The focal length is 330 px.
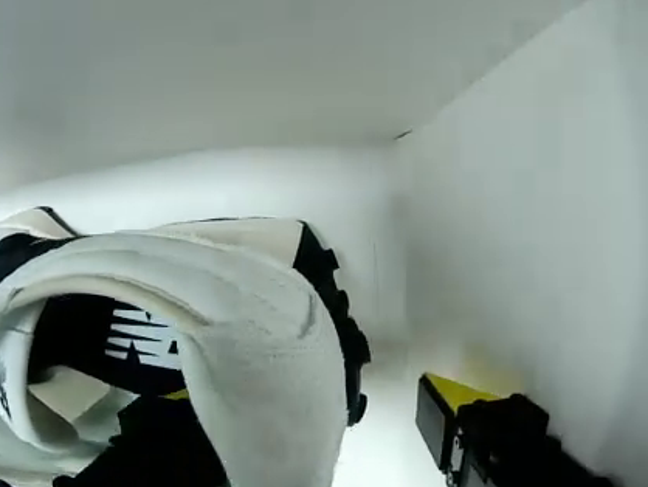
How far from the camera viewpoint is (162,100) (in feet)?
0.253

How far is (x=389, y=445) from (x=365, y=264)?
0.347 ft

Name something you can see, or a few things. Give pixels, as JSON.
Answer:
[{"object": "shoe", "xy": [230, 321]}, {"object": "heel collar", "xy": [282, 385]}]

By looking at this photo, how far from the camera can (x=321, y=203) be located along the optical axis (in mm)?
145

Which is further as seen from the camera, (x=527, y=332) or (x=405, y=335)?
(x=405, y=335)

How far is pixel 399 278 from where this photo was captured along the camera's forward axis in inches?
5.85

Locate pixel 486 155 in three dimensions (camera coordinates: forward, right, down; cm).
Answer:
(7.4, 4.1, -2.3)

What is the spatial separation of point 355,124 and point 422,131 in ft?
0.083

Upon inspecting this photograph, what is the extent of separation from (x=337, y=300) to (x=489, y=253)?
6.5 cm

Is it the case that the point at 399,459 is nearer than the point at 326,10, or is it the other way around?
the point at 326,10

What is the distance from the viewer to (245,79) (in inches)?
2.87

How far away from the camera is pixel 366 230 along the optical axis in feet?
0.481

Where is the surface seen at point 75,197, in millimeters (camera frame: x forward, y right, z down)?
(141, -137, -26)

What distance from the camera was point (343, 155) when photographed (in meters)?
0.144

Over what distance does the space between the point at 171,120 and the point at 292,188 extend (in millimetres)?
64

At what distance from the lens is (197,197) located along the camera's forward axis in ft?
0.471

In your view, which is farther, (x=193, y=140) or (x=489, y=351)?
(x=193, y=140)

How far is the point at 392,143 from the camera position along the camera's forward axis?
14.3cm
